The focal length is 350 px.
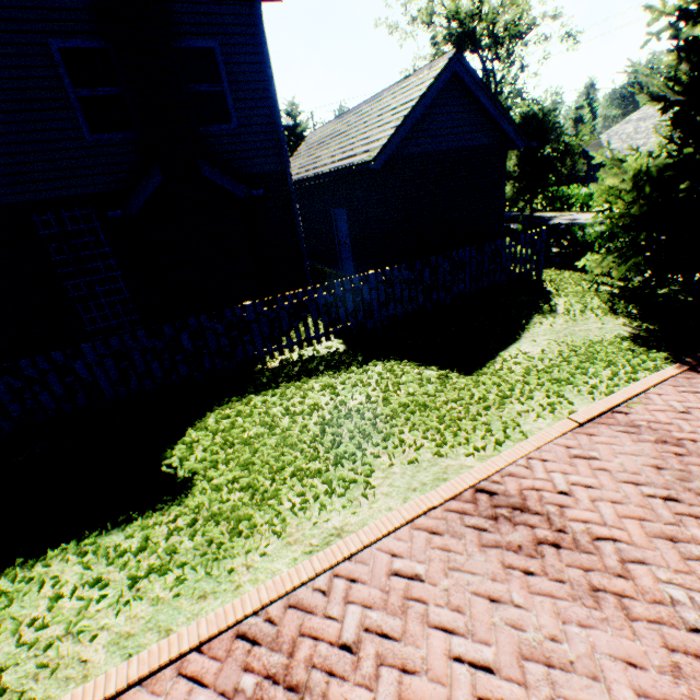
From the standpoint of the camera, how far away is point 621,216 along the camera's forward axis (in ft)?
30.2

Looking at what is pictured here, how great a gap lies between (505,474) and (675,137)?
10.7 meters

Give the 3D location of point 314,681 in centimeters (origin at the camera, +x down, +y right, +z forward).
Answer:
(235, -25, 247)

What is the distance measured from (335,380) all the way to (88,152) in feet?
22.6

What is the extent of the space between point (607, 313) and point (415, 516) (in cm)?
796

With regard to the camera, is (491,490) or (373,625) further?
(491,490)

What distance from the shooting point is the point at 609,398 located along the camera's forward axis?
17.0ft

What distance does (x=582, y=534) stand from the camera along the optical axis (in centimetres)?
328

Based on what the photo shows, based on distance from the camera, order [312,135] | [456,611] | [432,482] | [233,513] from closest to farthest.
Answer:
[456,611]
[233,513]
[432,482]
[312,135]

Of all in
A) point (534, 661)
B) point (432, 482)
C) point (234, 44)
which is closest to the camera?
point (534, 661)

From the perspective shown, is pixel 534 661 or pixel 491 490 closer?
pixel 534 661

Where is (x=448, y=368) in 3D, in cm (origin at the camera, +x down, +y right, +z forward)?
(34, 189, 668)

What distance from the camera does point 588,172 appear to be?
3512 cm

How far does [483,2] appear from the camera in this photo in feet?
96.5

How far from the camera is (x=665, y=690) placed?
2.25 meters

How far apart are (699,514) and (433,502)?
8.18 ft

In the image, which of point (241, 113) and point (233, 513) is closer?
point (233, 513)

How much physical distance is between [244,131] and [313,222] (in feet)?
22.5

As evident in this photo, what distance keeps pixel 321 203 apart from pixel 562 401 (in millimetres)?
11392

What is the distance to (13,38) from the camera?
6.23 metres

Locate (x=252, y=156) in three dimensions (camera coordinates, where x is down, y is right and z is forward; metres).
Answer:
(-4.66, -2.36, 8.45)

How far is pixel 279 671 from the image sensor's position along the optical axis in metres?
2.55

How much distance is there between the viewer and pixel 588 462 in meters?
4.10
